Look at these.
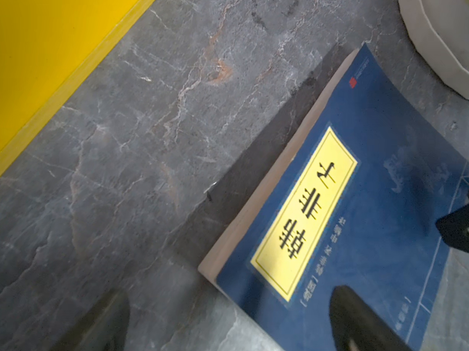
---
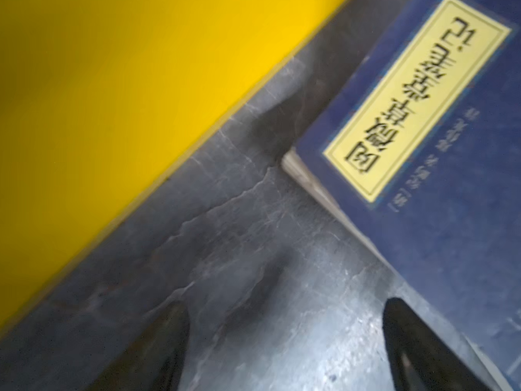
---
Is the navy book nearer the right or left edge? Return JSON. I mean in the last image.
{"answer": "right"}
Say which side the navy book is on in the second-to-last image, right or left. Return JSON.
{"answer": "right"}
